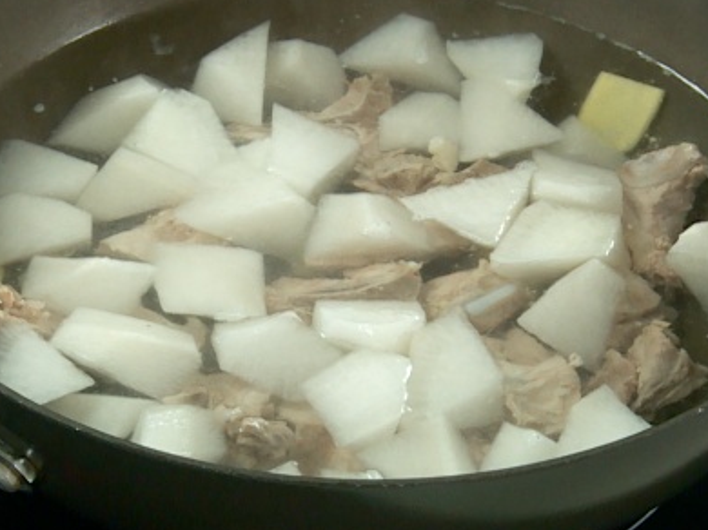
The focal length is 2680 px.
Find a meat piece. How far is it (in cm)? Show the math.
Pixel: (344, 287)
Edges: (265, 298), (420, 276)
Apparent size = sqrt((420 - 265)^2 + (298 - 276)^2) = 157 px
Actual size ≈ 4.5 cm
Distance from the camera = focal length * actual size / apparent size = 2680 * 4.5 / 157 = 76.8 cm
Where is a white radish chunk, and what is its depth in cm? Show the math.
Pixel: (129, 351)
Edges: (55, 331), (200, 369)
Apparent size = sqrt((200 - 55)^2 + (369 - 331)^2) = 150 px
Actual size ≈ 4.1 cm
Distance from the camera = focal length * actual size / apparent size = 2680 * 4.1 / 150 = 73.3 cm
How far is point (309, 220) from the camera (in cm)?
79.4
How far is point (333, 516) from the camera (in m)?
0.635
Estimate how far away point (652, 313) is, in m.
0.765
